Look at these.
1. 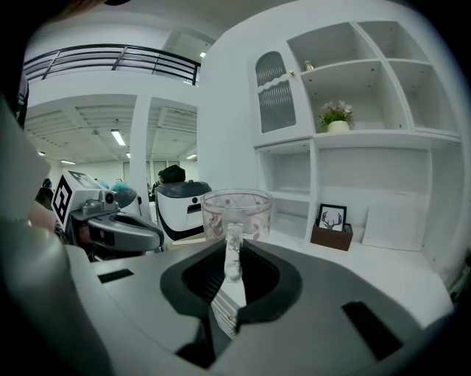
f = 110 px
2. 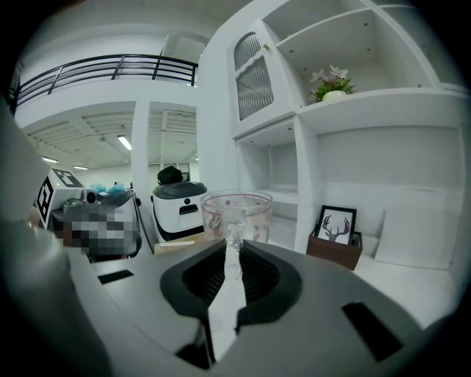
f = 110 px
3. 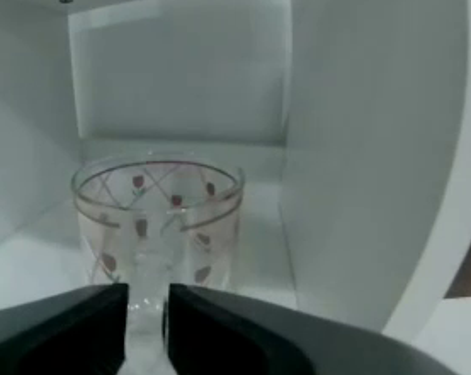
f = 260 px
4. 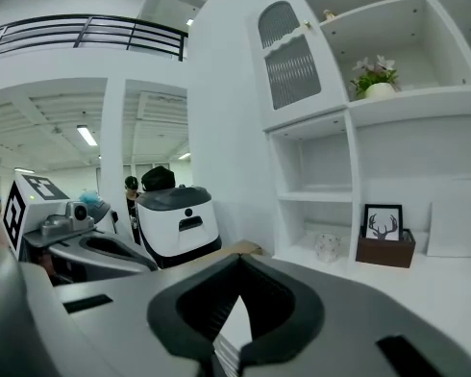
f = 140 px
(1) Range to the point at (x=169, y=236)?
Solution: 82.4 cm
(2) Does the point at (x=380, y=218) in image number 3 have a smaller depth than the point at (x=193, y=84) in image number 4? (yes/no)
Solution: yes
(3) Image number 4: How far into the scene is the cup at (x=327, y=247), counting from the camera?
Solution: 43.3 cm
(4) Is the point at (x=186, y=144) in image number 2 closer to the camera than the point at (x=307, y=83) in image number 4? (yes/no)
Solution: no
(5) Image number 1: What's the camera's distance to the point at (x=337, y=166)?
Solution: 48.3 cm
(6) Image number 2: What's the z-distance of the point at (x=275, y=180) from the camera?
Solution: 62.7 cm
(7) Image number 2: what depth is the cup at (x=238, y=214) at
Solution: 11.4 cm
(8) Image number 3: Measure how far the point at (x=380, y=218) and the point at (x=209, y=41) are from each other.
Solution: 25.5 cm
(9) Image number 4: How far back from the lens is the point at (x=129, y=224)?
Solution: 130.4 cm
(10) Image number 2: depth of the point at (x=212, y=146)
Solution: 125.0 cm
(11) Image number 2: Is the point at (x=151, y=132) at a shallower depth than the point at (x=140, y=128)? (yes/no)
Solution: no
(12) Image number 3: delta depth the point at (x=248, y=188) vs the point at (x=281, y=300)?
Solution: 12.1 cm
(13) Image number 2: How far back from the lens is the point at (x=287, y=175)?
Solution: 56.2 cm
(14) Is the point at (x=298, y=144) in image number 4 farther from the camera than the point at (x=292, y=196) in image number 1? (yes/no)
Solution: yes
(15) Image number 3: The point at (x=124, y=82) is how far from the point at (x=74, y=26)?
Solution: 11.0 cm
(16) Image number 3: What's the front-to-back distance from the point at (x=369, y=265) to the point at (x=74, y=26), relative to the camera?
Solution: 16.1 cm
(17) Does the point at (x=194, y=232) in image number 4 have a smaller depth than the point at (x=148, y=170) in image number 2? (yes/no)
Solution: yes
